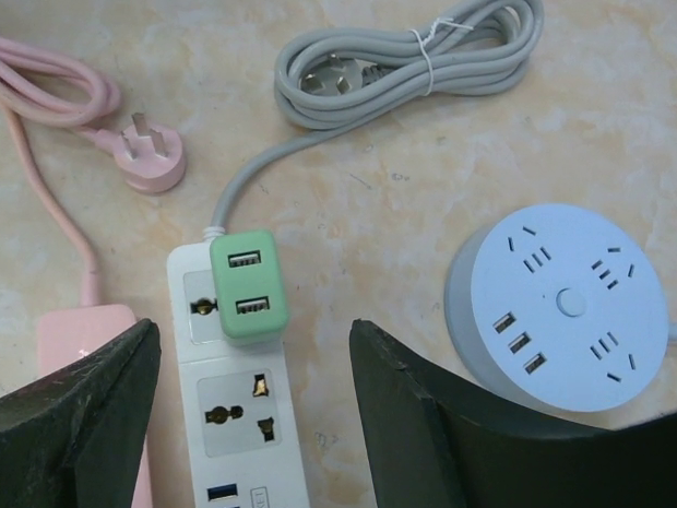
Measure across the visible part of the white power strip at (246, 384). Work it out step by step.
Actual size ≈ 4.7 cm
Opposite edges: (182, 392), (287, 379)
Apparent size = sqrt((287 - 182)^2 + (392 - 379)^2) = 106 px
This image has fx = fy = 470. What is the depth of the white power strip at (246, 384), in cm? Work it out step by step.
Distance = focal length * actual size / apparent size = 470 * 4.7 / 106 = 20.8 cm
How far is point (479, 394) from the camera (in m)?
0.089
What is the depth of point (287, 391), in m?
0.214
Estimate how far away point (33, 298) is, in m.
0.242
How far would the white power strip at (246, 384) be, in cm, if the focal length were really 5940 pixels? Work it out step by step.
Distance = focal length * actual size / apparent size = 5940 * 4.7 / 106 = 263.4 cm
